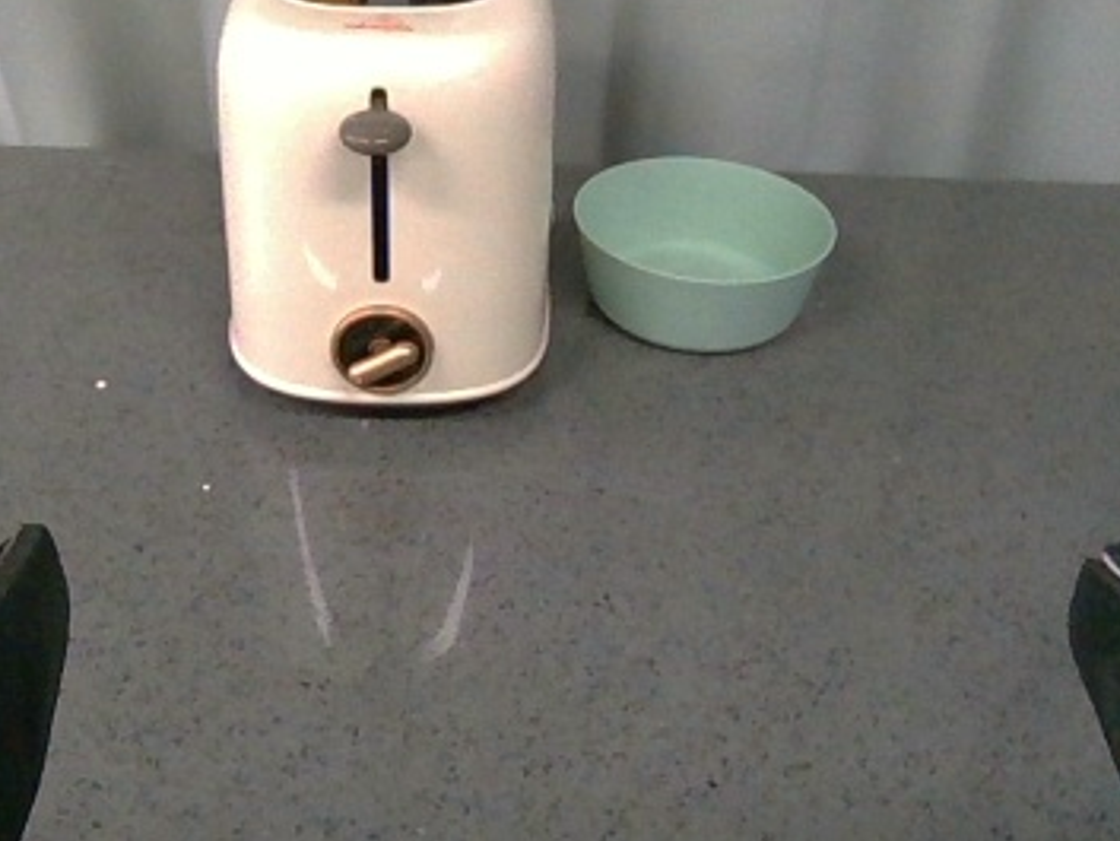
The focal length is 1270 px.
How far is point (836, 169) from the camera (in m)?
0.754
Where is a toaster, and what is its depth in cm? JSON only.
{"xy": [388, 122], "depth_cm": 43.3}
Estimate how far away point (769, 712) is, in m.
0.397
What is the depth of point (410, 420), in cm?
52.8
